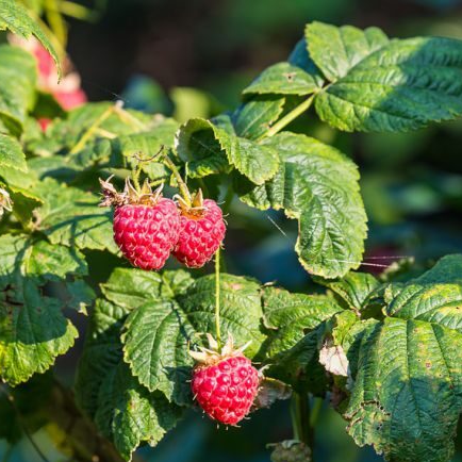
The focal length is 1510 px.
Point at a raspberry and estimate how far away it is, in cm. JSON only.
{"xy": [143, 225], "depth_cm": 44.7}
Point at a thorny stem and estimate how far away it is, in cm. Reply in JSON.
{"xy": [217, 295], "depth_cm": 45.9}
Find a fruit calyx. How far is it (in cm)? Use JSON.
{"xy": [129, 194], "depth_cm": 46.1}
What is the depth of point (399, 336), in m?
0.456
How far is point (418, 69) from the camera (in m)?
0.519
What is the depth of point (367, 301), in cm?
48.2
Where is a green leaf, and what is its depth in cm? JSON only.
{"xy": [394, 79], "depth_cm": 51.8}
